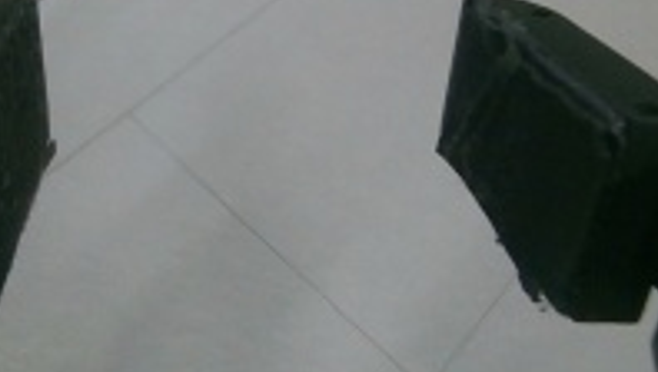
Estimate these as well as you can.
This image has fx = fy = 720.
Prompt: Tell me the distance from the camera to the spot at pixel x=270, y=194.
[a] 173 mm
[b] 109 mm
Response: [a] 173 mm

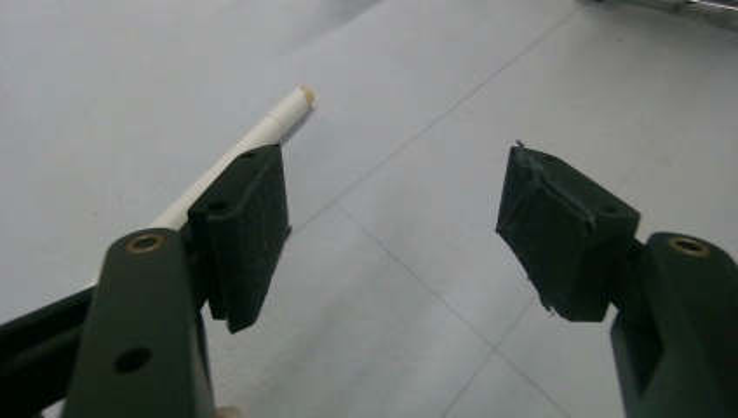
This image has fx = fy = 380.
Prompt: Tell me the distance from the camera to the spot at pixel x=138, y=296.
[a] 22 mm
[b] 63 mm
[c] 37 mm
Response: [b] 63 mm

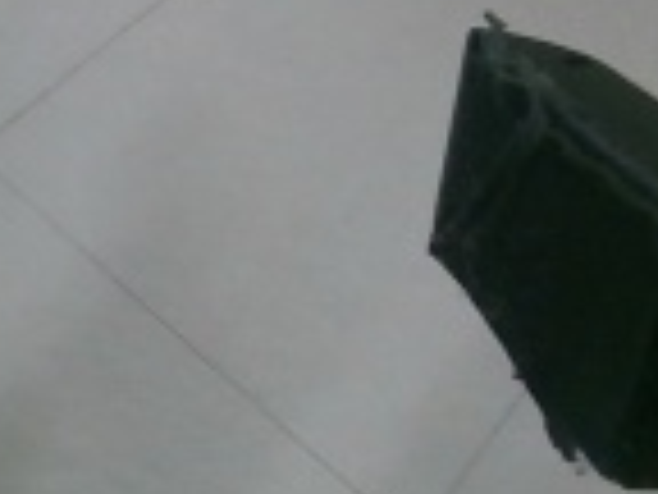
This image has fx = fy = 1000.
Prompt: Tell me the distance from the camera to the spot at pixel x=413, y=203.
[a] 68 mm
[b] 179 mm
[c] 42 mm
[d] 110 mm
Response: [b] 179 mm

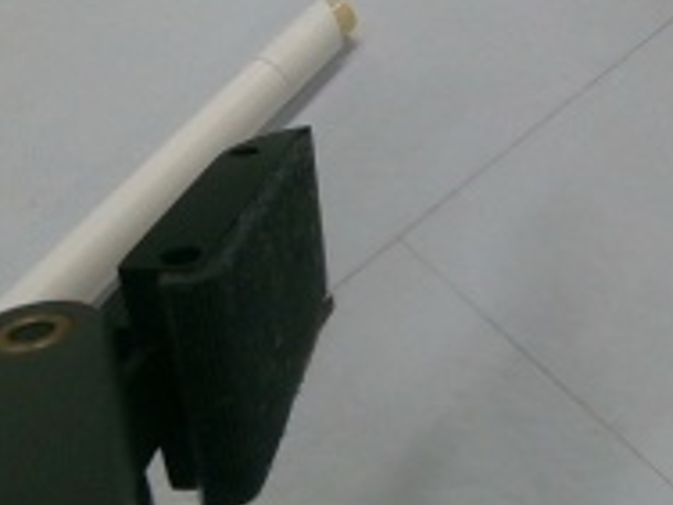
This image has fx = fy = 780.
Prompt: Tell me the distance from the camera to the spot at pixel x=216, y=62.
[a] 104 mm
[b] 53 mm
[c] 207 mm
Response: [c] 207 mm

